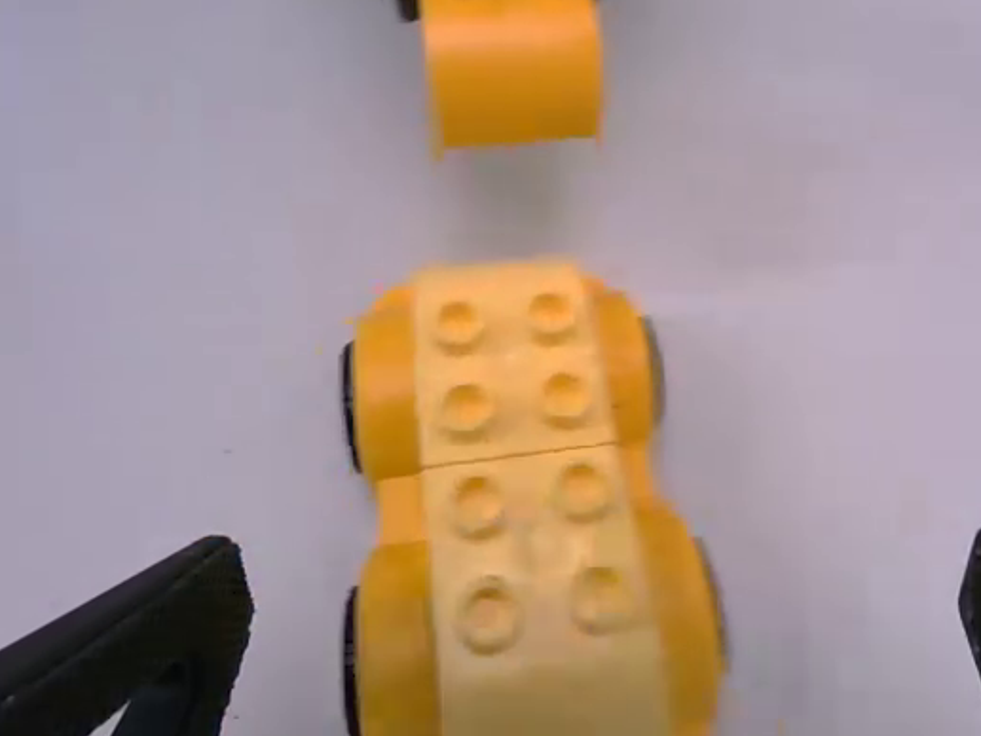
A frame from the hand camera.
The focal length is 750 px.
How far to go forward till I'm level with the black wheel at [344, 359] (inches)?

roughly 2.2 inches

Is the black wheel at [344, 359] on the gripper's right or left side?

left

